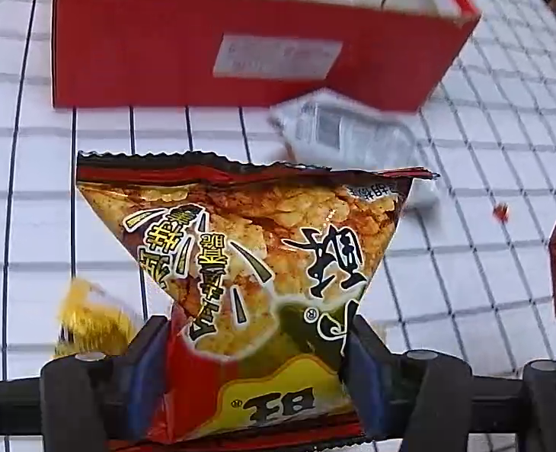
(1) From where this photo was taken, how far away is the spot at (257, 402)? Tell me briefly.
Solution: Around 13.3 cm.
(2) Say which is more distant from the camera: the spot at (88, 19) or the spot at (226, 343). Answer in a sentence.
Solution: It would be the spot at (88, 19).
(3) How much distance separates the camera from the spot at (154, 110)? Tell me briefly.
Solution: About 37.1 cm.
